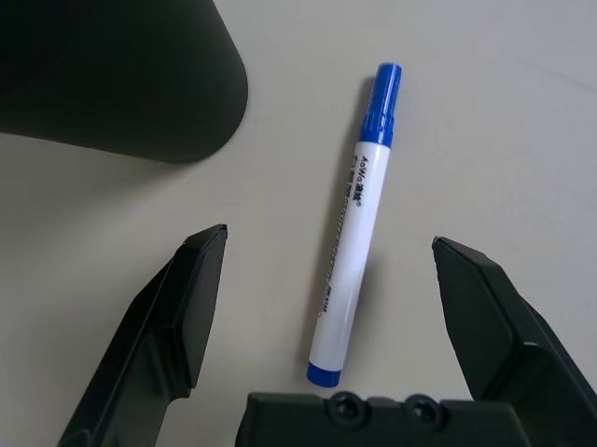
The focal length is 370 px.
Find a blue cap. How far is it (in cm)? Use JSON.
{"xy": [381, 107], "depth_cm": 14.4}
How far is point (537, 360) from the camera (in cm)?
7.8
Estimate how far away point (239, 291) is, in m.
0.160
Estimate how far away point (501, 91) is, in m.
0.144
